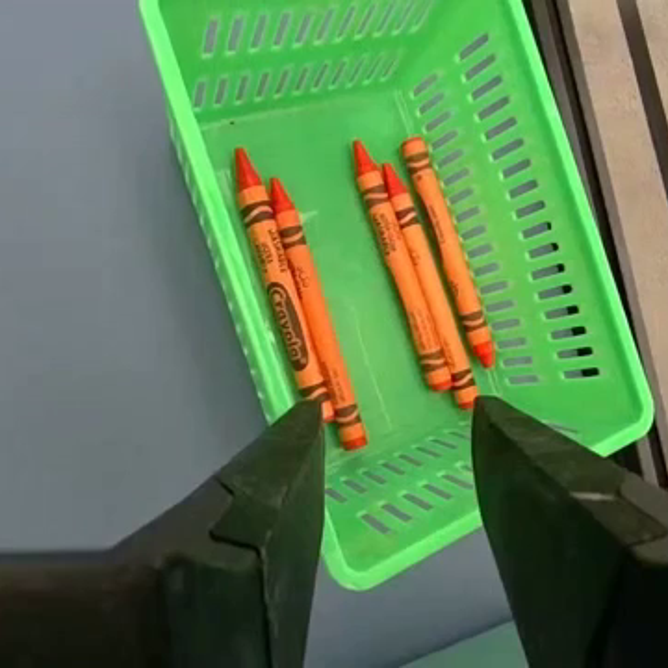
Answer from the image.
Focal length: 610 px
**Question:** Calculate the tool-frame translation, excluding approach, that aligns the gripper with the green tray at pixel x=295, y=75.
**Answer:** left: 2.4 cm / up: 6.5 cm

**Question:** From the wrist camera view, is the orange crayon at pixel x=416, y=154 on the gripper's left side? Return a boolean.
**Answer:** false

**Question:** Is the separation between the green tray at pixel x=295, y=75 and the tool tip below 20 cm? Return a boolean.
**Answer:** true

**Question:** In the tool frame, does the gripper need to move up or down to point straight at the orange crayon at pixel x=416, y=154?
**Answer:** up

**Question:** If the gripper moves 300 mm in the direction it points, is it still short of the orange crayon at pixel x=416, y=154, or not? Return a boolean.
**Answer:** false

